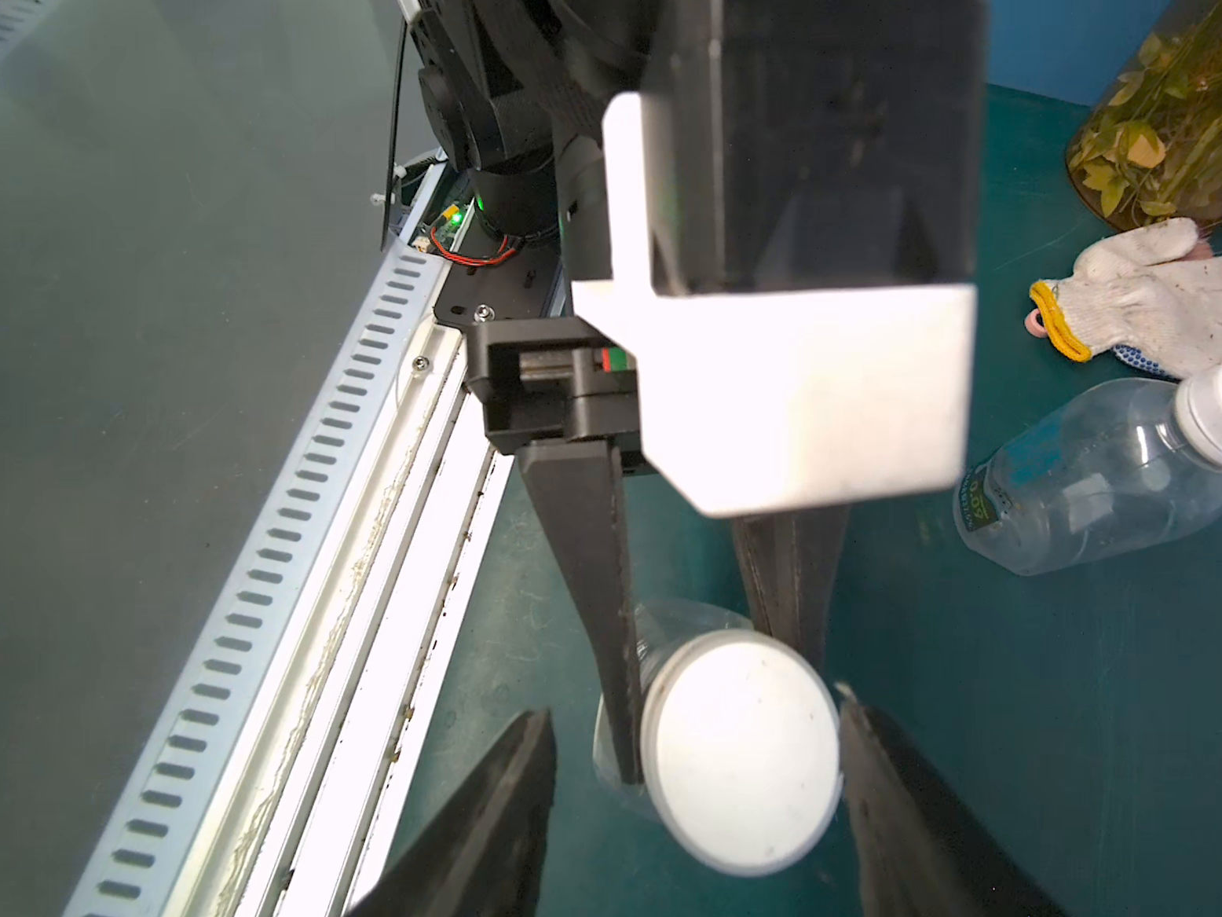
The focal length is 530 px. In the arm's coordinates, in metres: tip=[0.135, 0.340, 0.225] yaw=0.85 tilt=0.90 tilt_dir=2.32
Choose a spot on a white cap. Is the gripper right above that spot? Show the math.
White cap: pixel (740, 760)
Going straight down, the gripper lands at: (685, 740)
Error right in the picture ≈ 0.011 m
Error up in the picture ≈ -0.004 m
Picture right, in the arm's axes = (cos(yaw), sin(yaw)) = (cos(0.85), sin(0.85)) = (0.660, 0.751)
Picture up, in the arm's axes = (-sin(yaw), cos(yaw)) = (-0.751, 0.660)
Move = error right × picture right + error up × picture up = 0.011 × (0.660, 0.751) + (-0.004) × (-0.751, 0.660) = (0.010, 0.006) m
New position = tip + move = (0.135, 0.340) + (0.010, 0.006) = (0.145, 0.346) m
Length of the move = √(0.010² + 0.006²) = 0.012 m
Lined up (within 0.02 m)? 0.012 < 0.02, so yes
